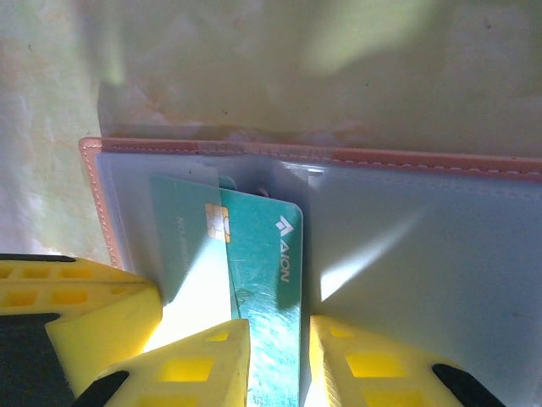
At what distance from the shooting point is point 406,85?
0.068 m

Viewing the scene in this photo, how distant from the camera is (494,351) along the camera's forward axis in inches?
2.94

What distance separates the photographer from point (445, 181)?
69 mm

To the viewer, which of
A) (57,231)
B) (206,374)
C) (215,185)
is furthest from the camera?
(57,231)

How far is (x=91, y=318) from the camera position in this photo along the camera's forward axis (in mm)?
94

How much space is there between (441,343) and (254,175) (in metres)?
0.063

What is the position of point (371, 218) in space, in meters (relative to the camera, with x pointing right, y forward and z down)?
(0.024, 0.080, 0.003)

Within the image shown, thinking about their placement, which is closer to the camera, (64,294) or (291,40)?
(291,40)

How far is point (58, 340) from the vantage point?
8.7 cm

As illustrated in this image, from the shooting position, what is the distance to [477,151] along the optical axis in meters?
0.065

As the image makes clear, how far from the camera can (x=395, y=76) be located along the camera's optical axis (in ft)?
0.224

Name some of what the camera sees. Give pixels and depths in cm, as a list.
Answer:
- translucent pocket [181,229]: 10.4 cm
- teal card [268,254]: 8.8 cm

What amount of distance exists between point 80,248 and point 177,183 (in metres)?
0.100

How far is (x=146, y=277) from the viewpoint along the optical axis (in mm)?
126

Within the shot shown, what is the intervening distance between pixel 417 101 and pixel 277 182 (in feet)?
0.124

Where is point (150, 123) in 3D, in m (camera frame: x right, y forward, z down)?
(-0.042, 0.111, -0.027)

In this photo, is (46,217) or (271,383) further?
(46,217)

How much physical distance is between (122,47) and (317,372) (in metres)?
0.113
